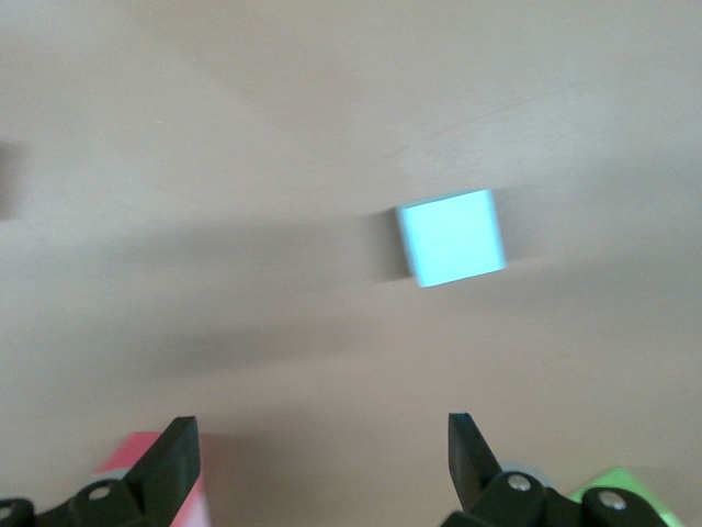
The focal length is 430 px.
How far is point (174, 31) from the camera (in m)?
0.335
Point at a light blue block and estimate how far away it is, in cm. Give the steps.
Position in the image: (452, 240)
Edges: (405, 248), (498, 227)
Size in the image = √((498 − 405)² + (248 − 227)²) = 95 px
True size ≈ 6.7 cm
Distance = focal length × true size ÷ size in the image = 430 × 6.7 ÷ 95 = 30.3 cm
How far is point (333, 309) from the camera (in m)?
0.371
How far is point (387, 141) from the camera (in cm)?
34.9
